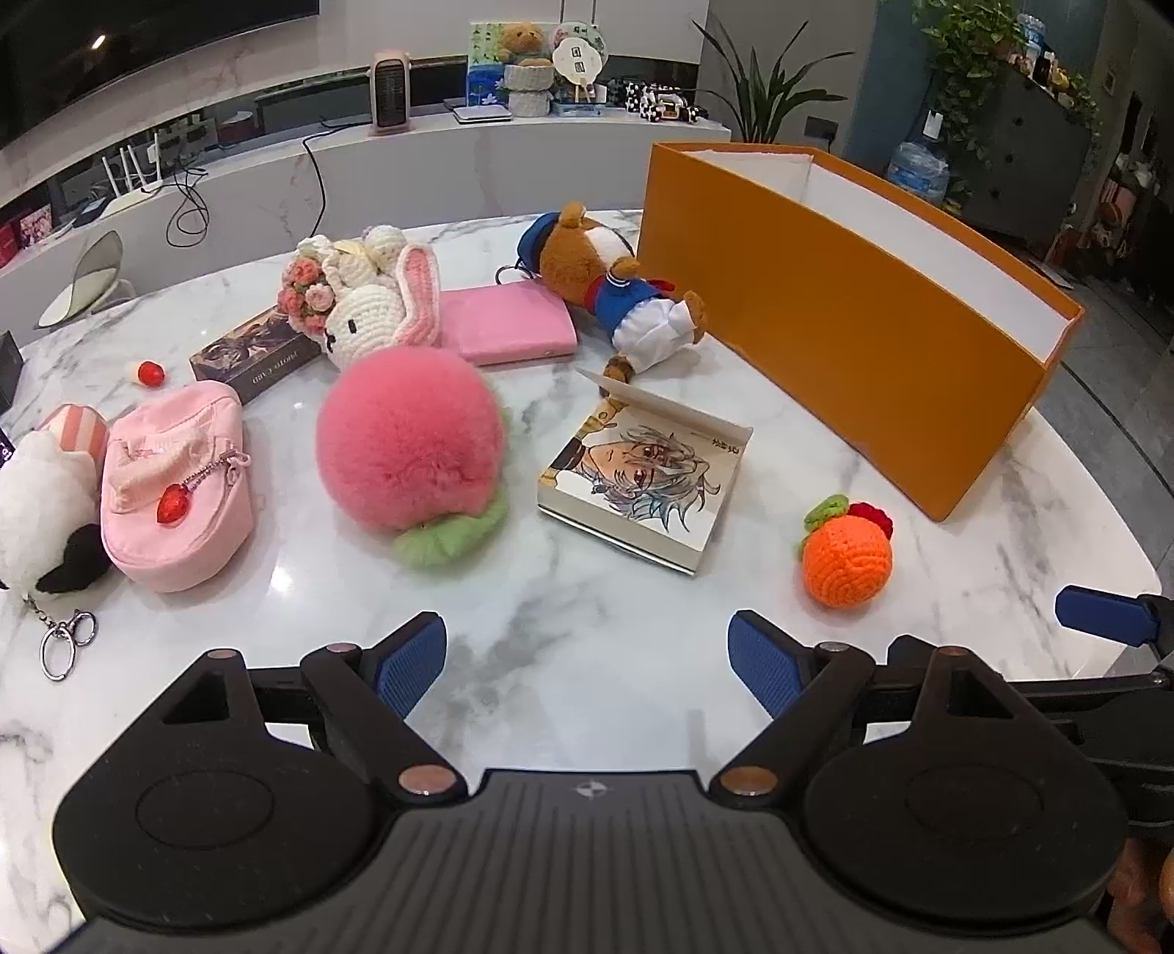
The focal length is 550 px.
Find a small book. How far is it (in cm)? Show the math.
Position in the image: (645, 478)
Edge pixels: (569, 440), (726, 506)
Span in the image = sqrt((726 - 569)**2 + (506 - 440)**2) = 170 px
Real span ~ 8.1 cm
Distance = focal length * real span / span in the image = 550 * 8.1 / 170 = 26.2 cm
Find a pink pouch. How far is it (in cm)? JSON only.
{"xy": [180, 489], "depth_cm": 20.3}
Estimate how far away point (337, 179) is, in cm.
114.6
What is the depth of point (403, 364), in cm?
21.1
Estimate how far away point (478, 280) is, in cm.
40.2
